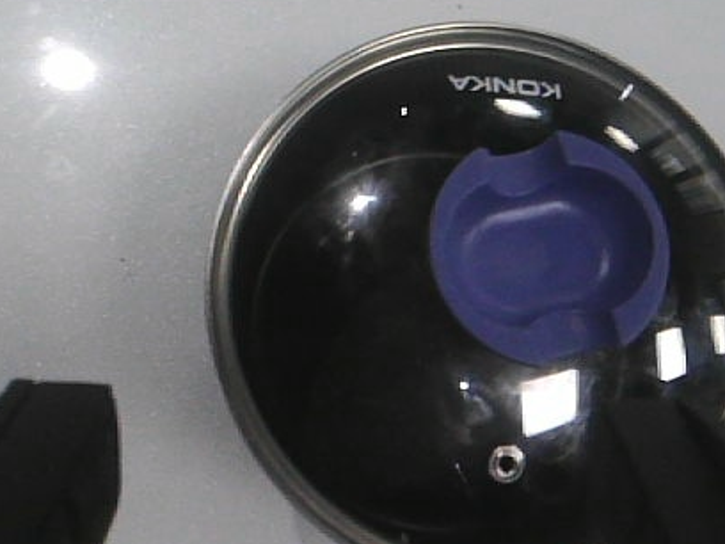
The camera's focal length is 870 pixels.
In camera coordinates, the point at (48, 276) has a depth of 336 mm.
In camera coordinates, the point at (143, 130) has a depth of 353 mm.
In camera coordinates, the point at (519, 246) has a depth of 219 mm.
In camera coordinates, the point at (425, 248) has a depth of 248 mm.
In camera coordinates, the point at (288, 495) has a depth of 246 mm.
In camera coordinates, the point at (578, 454) has a depth of 238 mm.
The distance of the point at (578, 454) from the point at (466, 239) is about 70 mm.
The vector from the point at (143, 130) to the point at (519, 246) has a length of 192 mm.
